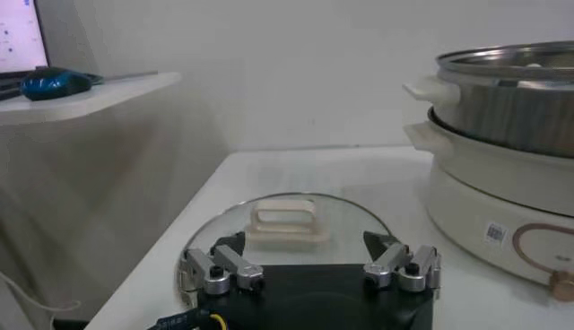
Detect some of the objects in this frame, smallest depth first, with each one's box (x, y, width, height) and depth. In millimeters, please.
- stainless steel steamer pot: [404, 41, 170, 117], 256 mm
- white electric cooking pot: [404, 121, 170, 96], 267 mm
- white electric cooking pot: [425, 161, 149, 140], 285 mm
- blue computer mouse: [21, 67, 74, 33], 375 mm
- glass pot lid: [178, 193, 213, 100], 375 mm
- glass pot lid: [437, 41, 137, 41], 417 mm

